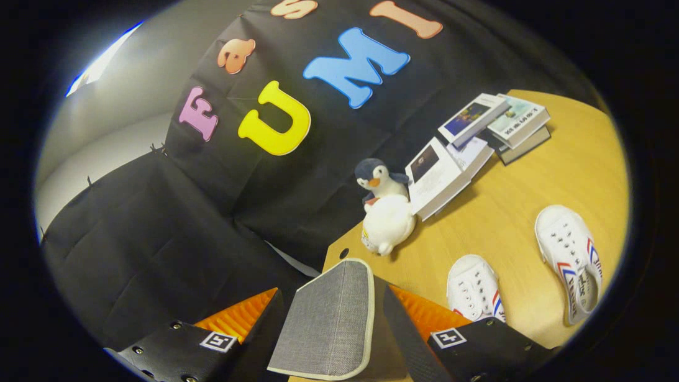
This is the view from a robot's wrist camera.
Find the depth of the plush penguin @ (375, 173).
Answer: ~0.604 m
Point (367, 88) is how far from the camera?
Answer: ~0.701 m
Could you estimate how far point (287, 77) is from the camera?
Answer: ~0.725 m
